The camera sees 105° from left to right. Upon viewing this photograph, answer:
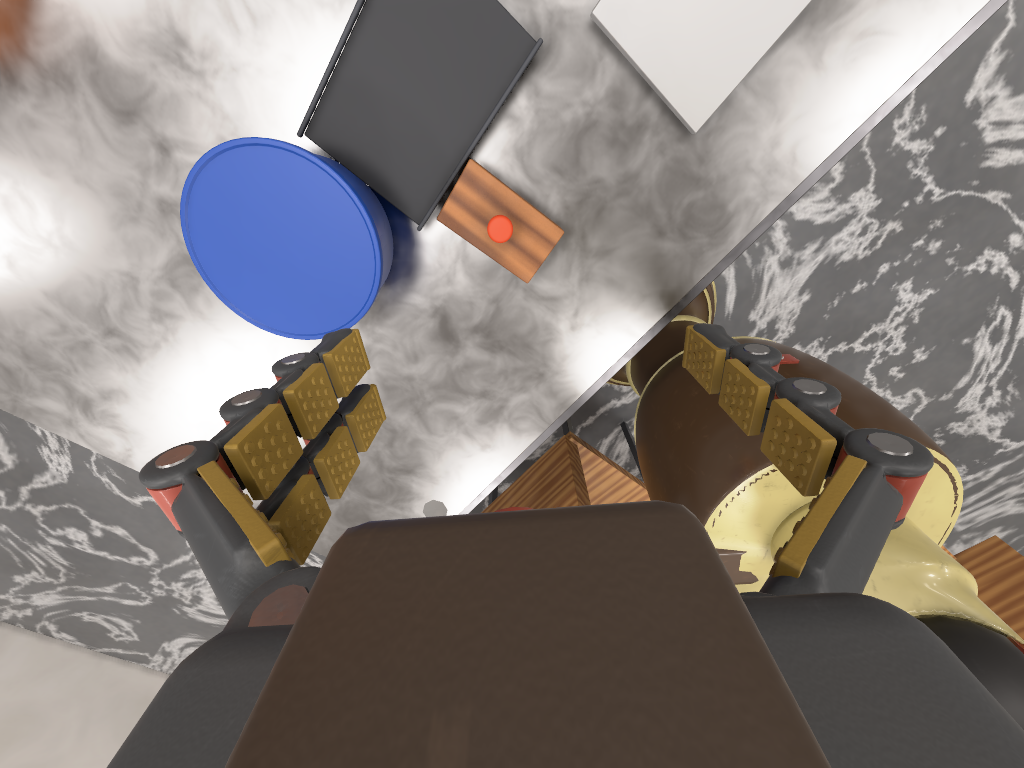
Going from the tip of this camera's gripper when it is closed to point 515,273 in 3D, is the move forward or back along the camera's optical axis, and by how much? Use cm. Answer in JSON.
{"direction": "forward", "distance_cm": 31.0}

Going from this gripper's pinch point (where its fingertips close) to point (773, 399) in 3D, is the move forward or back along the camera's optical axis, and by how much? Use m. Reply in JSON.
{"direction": "back", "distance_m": 0.051}

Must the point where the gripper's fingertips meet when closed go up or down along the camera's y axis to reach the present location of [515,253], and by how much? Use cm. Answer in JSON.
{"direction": "up", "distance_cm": 14.5}

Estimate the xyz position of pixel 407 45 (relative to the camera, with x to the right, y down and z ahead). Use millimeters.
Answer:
(-105, -339, 393)

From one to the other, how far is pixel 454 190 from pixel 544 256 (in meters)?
0.124

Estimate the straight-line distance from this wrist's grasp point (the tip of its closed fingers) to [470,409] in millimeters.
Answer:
458

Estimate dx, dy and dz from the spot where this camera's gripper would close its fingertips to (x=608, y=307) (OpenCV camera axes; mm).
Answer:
(126, -94, 369)

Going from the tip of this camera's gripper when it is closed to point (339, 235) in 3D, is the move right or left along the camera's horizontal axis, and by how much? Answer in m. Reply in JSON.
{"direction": "left", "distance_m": 0.186}

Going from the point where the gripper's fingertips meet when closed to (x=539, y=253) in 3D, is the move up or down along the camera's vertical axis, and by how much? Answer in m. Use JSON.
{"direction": "up", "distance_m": 0.145}

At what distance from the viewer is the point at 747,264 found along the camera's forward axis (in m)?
1.407

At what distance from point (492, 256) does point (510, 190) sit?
7.4 cm

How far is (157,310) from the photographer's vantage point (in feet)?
1.778

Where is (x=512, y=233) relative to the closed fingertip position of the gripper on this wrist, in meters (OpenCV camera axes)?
(-0.005, -0.164, 0.287)

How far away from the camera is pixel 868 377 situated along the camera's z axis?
162.4 centimetres

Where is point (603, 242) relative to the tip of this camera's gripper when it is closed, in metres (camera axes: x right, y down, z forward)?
(0.110, -0.168, 0.328)

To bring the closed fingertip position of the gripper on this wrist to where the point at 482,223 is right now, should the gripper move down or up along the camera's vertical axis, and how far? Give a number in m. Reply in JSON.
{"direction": "up", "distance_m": 0.174}

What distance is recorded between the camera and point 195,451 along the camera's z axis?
91 mm

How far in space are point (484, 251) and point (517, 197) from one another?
0.070 meters

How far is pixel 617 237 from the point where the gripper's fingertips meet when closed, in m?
0.390

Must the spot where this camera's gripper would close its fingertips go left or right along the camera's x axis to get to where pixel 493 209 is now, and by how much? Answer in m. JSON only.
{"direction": "left", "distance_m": 0.027}
